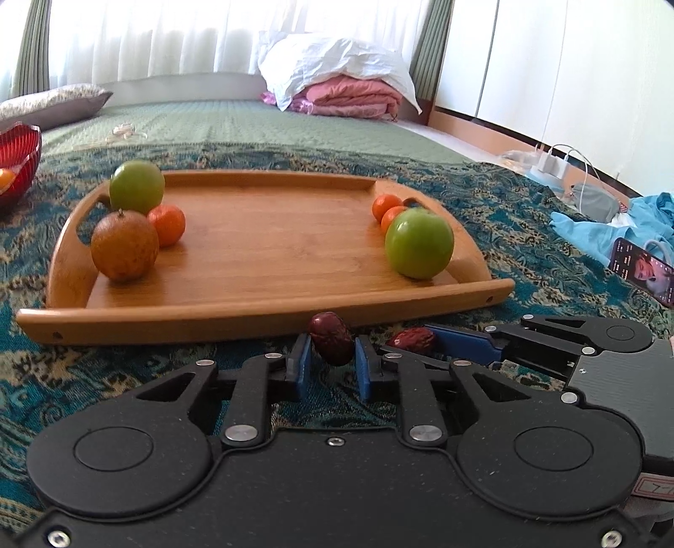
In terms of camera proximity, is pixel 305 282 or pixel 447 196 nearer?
pixel 305 282

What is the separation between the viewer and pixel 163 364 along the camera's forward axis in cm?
15.3

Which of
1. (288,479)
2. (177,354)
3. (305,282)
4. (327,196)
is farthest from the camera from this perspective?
(327,196)

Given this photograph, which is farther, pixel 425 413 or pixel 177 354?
pixel 177 354

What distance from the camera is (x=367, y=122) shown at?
1233 millimetres

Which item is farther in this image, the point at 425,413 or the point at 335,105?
the point at 335,105

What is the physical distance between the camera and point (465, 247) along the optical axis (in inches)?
11.10

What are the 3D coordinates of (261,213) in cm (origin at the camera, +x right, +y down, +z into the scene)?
(-7.5, -5.4, 31.3)

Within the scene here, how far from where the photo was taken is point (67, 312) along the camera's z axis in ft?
0.42

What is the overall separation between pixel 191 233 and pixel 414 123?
1.68 meters

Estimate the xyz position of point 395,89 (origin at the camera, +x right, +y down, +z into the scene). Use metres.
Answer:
(0.280, -0.828, 1.300)

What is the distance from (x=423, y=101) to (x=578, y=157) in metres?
1.08

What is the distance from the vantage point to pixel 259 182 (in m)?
0.37

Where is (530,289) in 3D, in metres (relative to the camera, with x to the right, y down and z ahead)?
(0.205, 0.025, 0.284)

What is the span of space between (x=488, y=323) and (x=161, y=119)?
1026 millimetres

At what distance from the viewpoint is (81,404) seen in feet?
0.37

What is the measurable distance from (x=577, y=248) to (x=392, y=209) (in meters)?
0.38

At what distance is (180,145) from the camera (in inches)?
20.46

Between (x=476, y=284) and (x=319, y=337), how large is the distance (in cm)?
14.5

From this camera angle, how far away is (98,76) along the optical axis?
1019 millimetres

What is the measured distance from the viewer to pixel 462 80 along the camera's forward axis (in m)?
1.33

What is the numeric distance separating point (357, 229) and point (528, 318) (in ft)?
0.64

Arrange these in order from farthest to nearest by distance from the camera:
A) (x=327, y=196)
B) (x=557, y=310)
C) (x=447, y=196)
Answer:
1. (x=447, y=196)
2. (x=327, y=196)
3. (x=557, y=310)
